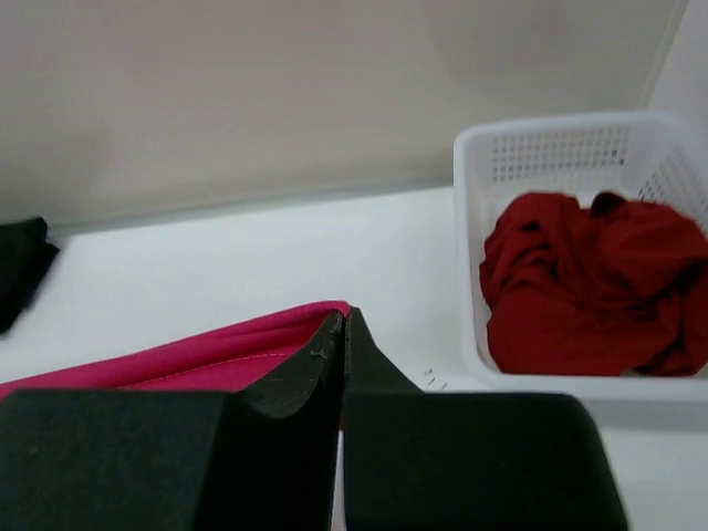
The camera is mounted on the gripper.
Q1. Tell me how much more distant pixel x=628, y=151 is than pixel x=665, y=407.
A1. roughly 144 mm

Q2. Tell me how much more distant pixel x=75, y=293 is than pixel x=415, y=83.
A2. roughly 101 mm

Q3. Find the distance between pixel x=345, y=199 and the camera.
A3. roughly 663 mm

